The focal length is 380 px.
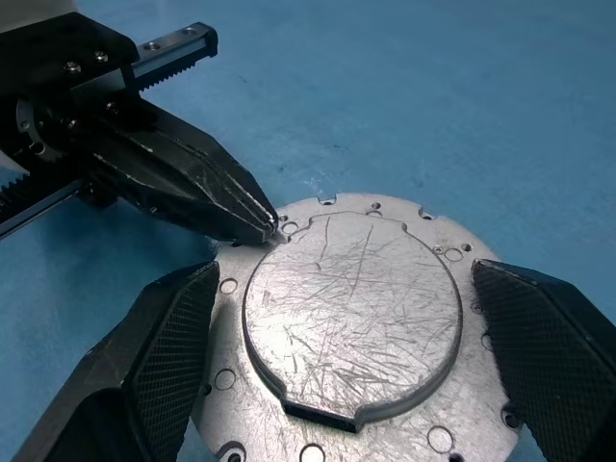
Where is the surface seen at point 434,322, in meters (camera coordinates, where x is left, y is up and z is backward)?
(-0.031, -0.022, -0.088)

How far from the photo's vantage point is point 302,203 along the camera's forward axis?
0.12 meters

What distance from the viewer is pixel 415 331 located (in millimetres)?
87

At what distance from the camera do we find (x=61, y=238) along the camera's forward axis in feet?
0.57

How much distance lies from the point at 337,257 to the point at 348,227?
11 millimetres

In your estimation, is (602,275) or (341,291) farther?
(602,275)

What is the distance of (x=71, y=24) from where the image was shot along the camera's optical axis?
126mm

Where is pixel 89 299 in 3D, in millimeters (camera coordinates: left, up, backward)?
(86, -28, -153)

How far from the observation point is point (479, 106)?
0.22m

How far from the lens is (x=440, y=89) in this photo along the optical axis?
237 millimetres

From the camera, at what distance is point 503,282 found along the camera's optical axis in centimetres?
8.5

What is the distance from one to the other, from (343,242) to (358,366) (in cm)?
3.5

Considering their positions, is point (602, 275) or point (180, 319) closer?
point (180, 319)

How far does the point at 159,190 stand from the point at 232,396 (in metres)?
0.06

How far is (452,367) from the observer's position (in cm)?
8.5

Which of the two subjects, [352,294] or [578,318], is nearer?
[578,318]

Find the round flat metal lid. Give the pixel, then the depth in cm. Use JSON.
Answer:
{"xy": [351, 313], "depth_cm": 9.2}

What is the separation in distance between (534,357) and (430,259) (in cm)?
3.3
